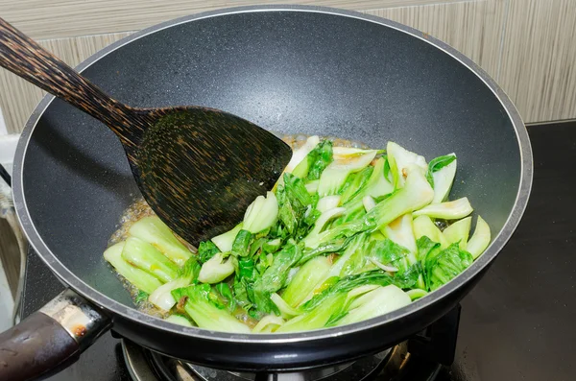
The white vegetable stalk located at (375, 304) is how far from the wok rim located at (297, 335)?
99 mm
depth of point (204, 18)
771 mm
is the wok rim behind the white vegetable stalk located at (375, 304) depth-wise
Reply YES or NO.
NO
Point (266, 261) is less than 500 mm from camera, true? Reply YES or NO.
NO
